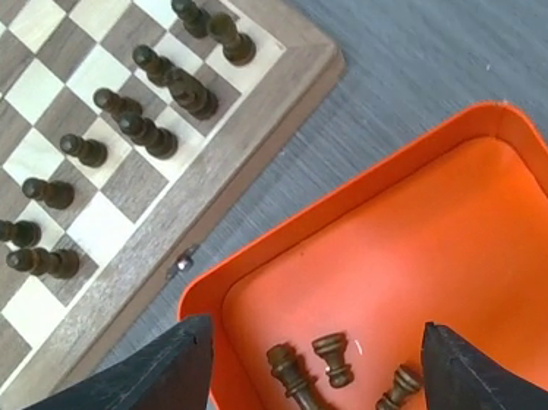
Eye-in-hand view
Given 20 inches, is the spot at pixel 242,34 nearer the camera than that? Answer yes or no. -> Yes.
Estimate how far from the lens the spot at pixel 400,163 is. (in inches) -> 10.6 inches.
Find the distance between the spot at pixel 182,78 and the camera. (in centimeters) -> 28.7 centimeters.
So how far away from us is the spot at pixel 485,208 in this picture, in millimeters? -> 287 millimeters.
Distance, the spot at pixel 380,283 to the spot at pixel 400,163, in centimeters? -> 6.7 centimeters.
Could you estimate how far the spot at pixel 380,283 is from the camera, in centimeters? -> 29.7 centimeters.
